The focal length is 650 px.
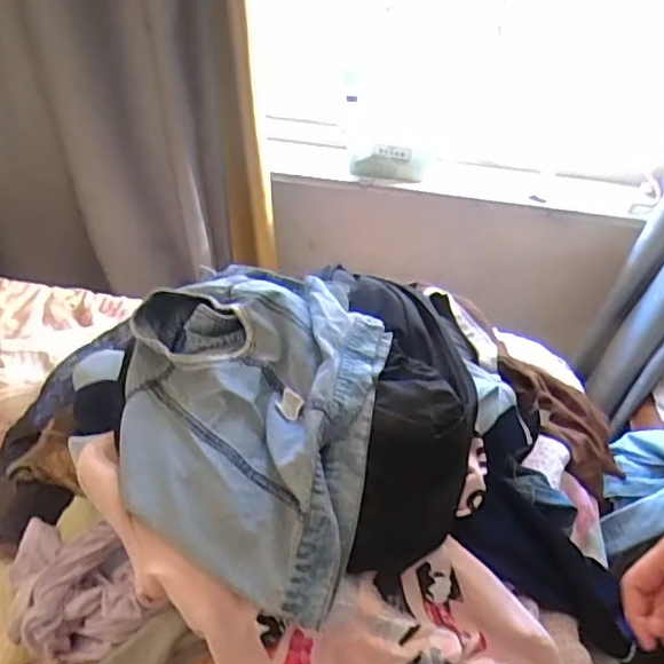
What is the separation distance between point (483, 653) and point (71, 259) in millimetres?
1353

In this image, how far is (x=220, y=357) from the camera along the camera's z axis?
667mm

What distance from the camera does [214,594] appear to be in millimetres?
541

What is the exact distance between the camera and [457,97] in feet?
4.50

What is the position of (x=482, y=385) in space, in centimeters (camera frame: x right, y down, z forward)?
(17.8, 6.3, 75.8)

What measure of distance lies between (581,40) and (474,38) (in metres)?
0.28

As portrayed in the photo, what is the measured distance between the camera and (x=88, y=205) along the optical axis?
4.918ft

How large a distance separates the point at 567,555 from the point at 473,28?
90.1 centimetres

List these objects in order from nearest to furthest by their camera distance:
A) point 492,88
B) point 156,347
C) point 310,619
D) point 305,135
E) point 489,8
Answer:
point 310,619 < point 156,347 < point 489,8 < point 492,88 < point 305,135

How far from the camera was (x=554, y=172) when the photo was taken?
1621 mm

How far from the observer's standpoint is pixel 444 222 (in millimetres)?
1550

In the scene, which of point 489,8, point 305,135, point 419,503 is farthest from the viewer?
point 305,135

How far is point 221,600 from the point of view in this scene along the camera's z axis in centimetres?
54.1

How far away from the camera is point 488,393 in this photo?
734 mm

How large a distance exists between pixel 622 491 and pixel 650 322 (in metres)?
0.39

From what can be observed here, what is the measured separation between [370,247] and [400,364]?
1.19 metres

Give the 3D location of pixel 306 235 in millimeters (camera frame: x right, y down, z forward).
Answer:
(-68, -261, 1783)

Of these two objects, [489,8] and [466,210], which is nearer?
[489,8]

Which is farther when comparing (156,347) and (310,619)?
(156,347)

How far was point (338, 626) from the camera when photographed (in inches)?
22.07

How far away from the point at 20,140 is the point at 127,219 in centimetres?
35.7

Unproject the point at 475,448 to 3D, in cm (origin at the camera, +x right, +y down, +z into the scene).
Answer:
(15.8, 12.8, 70.0)

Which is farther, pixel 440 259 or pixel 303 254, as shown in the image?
pixel 303 254
